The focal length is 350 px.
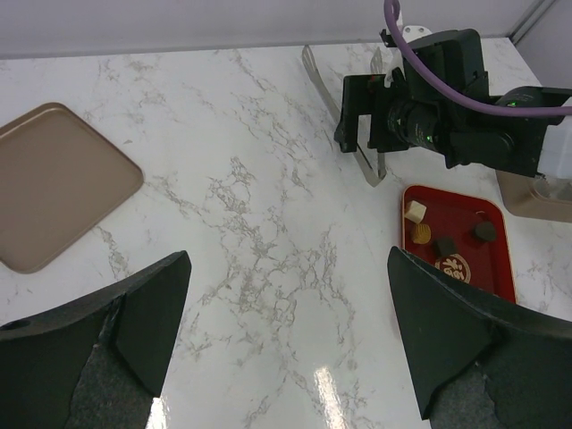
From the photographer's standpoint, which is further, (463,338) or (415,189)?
(415,189)

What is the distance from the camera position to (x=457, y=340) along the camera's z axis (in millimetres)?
88

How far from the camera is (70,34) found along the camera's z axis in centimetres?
52.5

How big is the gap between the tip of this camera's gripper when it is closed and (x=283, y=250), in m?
0.317

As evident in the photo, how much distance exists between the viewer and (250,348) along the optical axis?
407 mm

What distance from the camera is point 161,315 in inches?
4.56

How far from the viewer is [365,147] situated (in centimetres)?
56.2

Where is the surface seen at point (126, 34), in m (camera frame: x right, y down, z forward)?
(-0.261, -0.286, 0.549)

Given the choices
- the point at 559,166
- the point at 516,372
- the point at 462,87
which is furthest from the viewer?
the point at 462,87

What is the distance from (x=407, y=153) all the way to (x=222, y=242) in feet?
1.102

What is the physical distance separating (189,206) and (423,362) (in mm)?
402

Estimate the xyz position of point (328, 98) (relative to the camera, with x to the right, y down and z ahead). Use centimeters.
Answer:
(6.3, -19.7, 59.1)

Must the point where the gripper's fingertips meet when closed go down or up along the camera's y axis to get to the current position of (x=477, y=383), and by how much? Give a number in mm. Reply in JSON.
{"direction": "down", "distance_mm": 20}

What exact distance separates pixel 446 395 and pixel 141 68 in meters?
0.604

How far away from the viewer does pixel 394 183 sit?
546 millimetres

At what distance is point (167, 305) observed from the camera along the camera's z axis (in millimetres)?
122

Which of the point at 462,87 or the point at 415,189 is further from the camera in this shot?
the point at 415,189

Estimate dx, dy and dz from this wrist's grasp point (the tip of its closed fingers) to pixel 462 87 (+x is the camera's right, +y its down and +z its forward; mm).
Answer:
(163, -139, 178)

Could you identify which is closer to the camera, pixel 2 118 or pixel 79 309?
pixel 79 309

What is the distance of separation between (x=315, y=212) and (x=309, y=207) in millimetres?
11

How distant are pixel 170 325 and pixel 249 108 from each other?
479mm

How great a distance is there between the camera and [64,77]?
516 millimetres

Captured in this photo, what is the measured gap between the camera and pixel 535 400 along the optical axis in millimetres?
62

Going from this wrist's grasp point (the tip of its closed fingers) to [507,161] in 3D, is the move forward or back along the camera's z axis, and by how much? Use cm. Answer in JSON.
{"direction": "forward", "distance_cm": 17.1}

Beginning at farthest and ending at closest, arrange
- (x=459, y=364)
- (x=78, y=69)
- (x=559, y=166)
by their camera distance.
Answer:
1. (x=78, y=69)
2. (x=559, y=166)
3. (x=459, y=364)

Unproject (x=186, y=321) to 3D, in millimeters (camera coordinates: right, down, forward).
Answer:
(-122, 123, 406)

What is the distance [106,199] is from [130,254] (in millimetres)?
82
